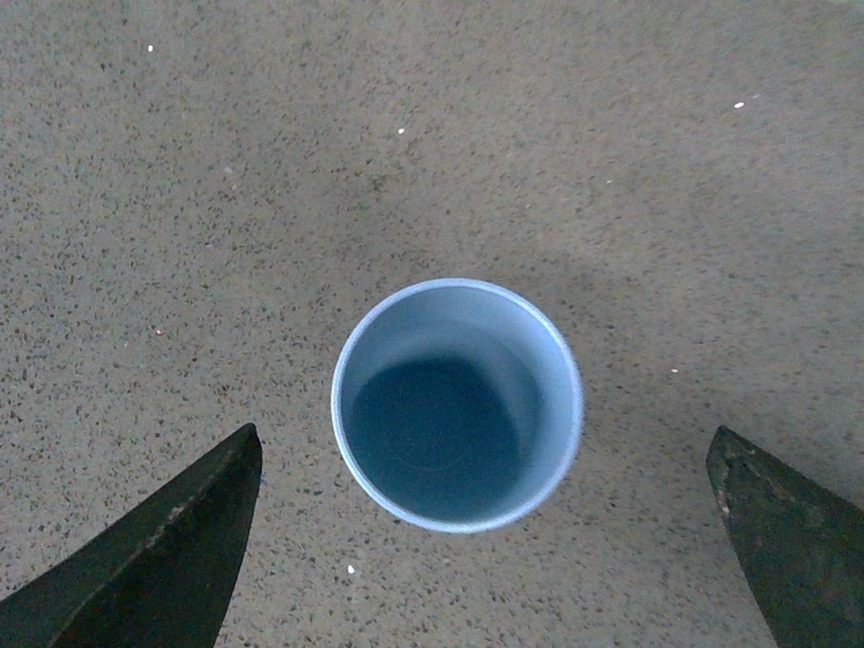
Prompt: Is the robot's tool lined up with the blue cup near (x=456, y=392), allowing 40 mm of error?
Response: no

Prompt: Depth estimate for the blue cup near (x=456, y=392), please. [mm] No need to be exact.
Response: about 269 mm

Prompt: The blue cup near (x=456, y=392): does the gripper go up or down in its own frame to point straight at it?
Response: down

